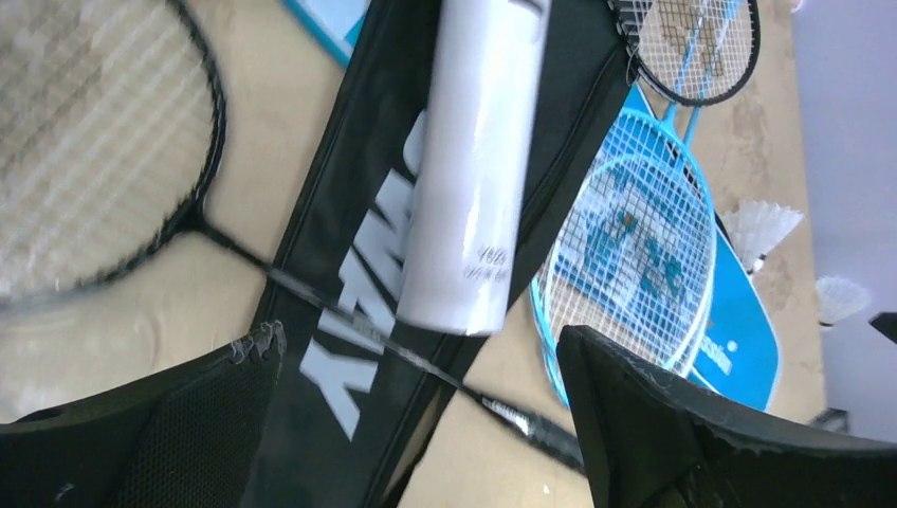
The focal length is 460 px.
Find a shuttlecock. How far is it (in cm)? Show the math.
Location: (764, 221)
Edges: (737, 212), (776, 244)
Apparent size = sqrt((776 - 737)^2 + (244 - 212)^2) = 50 px
Physical size: about 5.2 cm
Depth = focal length * physical size / apparent size = 460 * 5.2 / 50 = 47.8 cm
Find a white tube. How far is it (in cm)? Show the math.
Location: (490, 42)
Edges: (423, 155), (524, 170)
Apparent size = sqrt((524 - 423)^2 + (170 - 155)^2) = 102 px
Physical size: about 5.8 cm
Depth = focal length * physical size / apparent size = 460 * 5.8 / 102 = 26.2 cm
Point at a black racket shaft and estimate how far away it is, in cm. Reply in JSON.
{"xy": [546, 436], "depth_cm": 33.7}
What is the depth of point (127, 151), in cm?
21.8
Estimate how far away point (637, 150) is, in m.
0.40
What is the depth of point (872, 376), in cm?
62.4
